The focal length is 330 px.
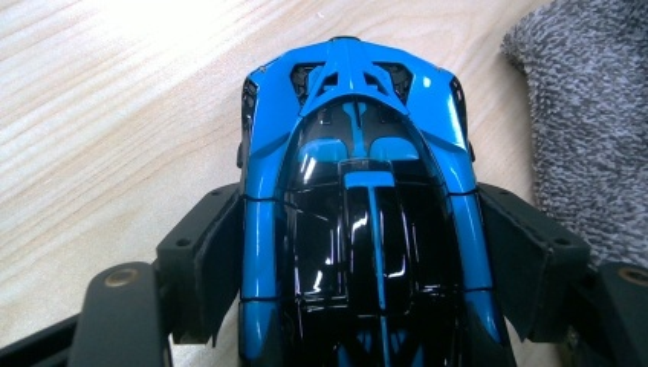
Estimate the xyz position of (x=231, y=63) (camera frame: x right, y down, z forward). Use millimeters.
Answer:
(-36, -47, 131)

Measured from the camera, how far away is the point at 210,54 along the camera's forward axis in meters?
0.132

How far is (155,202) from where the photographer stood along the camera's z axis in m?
0.110

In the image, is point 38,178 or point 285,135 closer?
point 285,135

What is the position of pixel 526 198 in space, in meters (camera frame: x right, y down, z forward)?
(0.071, 0.005, 0.114)

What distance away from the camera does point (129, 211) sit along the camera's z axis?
10.8 cm

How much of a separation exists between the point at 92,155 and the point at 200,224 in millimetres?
74

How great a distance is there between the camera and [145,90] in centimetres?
12.5

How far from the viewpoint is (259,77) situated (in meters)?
0.090

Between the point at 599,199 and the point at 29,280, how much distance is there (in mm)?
176

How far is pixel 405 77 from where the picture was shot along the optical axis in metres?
0.088

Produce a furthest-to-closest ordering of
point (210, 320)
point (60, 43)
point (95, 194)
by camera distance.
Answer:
point (60, 43) > point (95, 194) > point (210, 320)

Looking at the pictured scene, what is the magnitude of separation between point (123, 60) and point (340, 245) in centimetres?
11.8

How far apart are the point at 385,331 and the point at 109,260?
8.7cm

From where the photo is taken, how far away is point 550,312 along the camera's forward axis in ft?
0.203

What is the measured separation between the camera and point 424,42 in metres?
0.138

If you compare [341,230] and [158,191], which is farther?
[158,191]

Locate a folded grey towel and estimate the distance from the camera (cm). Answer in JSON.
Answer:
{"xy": [589, 130], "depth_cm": 10.5}
